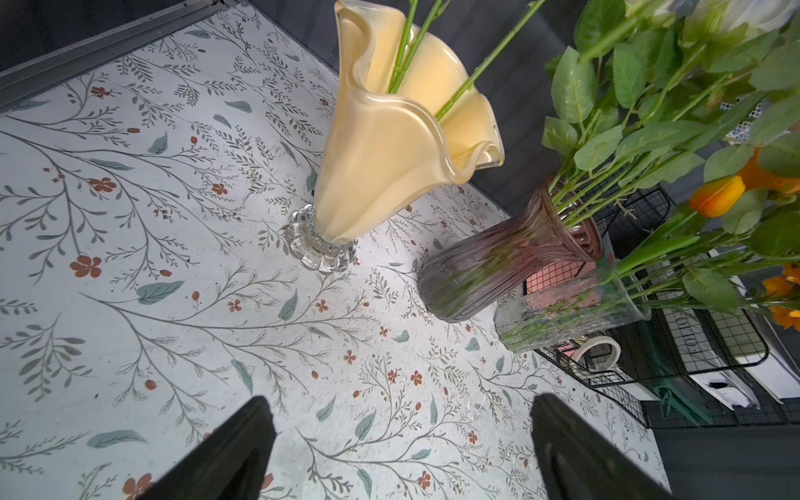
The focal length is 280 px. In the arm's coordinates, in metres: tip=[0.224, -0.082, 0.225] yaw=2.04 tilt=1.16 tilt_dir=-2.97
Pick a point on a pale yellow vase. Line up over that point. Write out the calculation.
Pale yellow vase: at (396, 153)
Where the gripper would land: (262, 438)
Offset right in the image ≈ 0.007 m
Offset up in the image ≈ 0.144 m
Image right, in the arm's axes = (cos(yaw), sin(yaw)) = (cos(2.04), sin(2.04)) = (-0.452, 0.892)
Image up, in the arm's axes = (-sin(yaw), cos(yaw)) = (-0.892, -0.452)
Move = offset right × image right + offset up × image up = 0.007 × (-0.452, 0.892) + 0.144 × (-0.892, -0.452) = (-0.132, -0.059) m
Goal = tip + move = (0.224, -0.082) + (-0.132, -0.059) = (0.092, -0.141) m
Distance to move = √((-0.132)² + (-0.059)²) = 0.145 m
Lined up before moving (within 0.02 m)? 0.145 ≥ 0.02, so no
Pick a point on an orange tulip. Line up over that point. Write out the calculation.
Orange tulip: at (718, 195)
Where the gripper would land: (262, 438)
Offset right in the image ≈ 0.358 m
Offset up in the image ≈ 0.208 m
Image right, in the arm's axes = (cos(yaw), sin(yaw)) = (cos(2.04), sin(2.04)) = (-0.452, 0.892)
Image up, in the arm's axes = (-sin(yaw), cos(yaw)) = (-0.892, -0.452)
Move = offset right × image right + offset up × image up = 0.358 × (-0.452, 0.892) + 0.208 × (-0.892, -0.452) = (-0.347, 0.225) m
Goal = tip + move = (0.224, -0.082) + (-0.347, 0.225) = (-0.123, 0.143) m
Distance to move = √((-0.347)² + 0.225²) = 0.414 m
Lined up before moving (within 0.02 m)? 0.414 ≥ 0.02, so no
